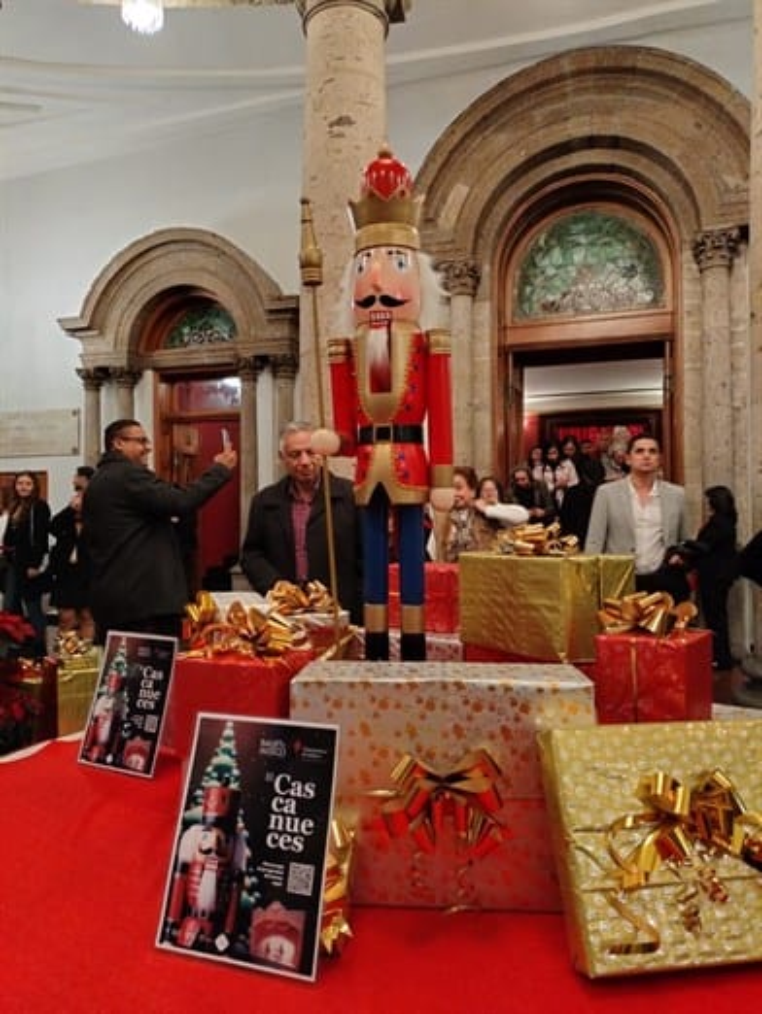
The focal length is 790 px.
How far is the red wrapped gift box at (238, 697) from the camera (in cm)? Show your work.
Opposite edges: (162, 752), (314, 652)
Physical size ≈ 30.1 cm
Size in pixels = sqrt((314 - 162)^2 + (752 - 652)^2) = 182 px
Depth = focal length * physical size / size in pixels = 790 * 30.1 / 182 = 130.7 cm
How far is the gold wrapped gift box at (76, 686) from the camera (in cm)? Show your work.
Opposite edges: (80, 654), (63, 737)
Physical size ≈ 22.6 cm
Size in pixels = sqrt((80 - 63)^2 + (737 - 654)^2) = 85 px
Depth = focal length * physical size / size in pixels = 790 * 22.6 / 85 = 210.0 cm
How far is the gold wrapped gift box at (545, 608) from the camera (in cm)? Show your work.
Opposite edges: (458, 589), (632, 592)
Physical size ≈ 33.1 cm
Size in pixels = sqrt((632 - 458)^2 + (592 - 589)^2) = 174 px
Depth = focal length * physical size / size in pixels = 790 * 33.1 / 174 = 150.3 cm
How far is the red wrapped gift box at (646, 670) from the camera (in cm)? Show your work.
Opposite edges: (593, 676), (713, 676)
Physical size ≈ 19.6 cm
Size in pixels = 713 - 593 = 120 px
Depth = focal length * physical size / size in pixels = 790 * 19.6 / 120 = 129.0 cm
